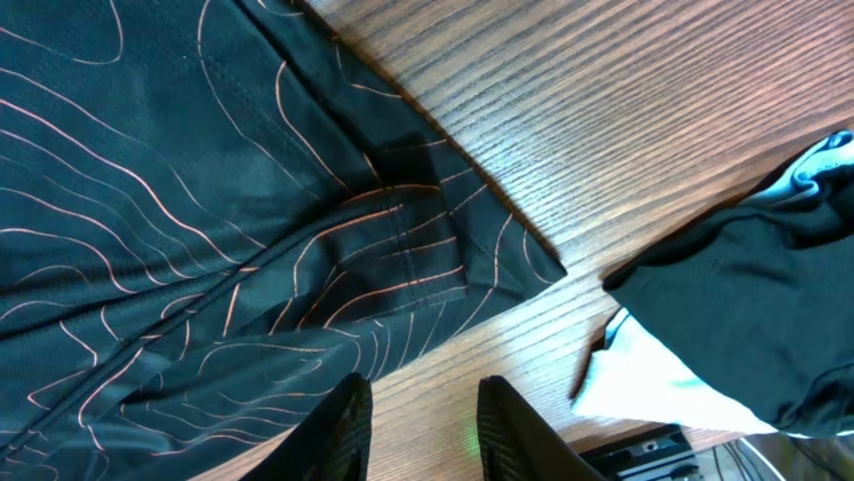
**Which edge of the photo, right or left, is the fabric located at (x=259, y=238) farther from?**
Right

**If the robot turns its camera a little to the left, does the cloth located at (x=681, y=401) move toward the middle of the view?**
No

